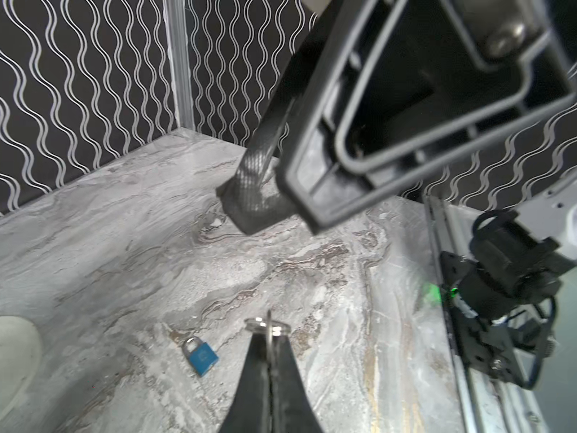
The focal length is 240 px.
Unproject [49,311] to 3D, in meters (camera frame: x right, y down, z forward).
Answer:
(-0.300, 0.111, 0.291)

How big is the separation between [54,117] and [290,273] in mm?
527

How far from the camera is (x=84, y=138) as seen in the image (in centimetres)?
49.2

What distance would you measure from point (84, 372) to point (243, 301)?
18.6 centimetres

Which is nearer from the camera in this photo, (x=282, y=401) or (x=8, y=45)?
(x=282, y=401)

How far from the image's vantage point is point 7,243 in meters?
0.34

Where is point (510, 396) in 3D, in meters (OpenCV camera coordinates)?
(0.265, 0.201, 0.321)

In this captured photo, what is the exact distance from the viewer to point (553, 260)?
0.959 ft

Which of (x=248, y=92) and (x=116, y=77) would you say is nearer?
(x=116, y=77)

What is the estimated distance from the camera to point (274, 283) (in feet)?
1.24

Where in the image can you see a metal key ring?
(267, 326)

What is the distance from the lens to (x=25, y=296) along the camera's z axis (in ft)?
0.97

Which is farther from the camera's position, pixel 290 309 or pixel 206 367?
pixel 290 309

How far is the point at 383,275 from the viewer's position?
1.399 ft

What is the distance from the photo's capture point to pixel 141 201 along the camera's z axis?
0.46 m

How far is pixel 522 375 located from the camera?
337mm

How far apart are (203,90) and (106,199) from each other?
1.367 feet

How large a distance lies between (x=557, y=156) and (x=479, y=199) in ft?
0.47
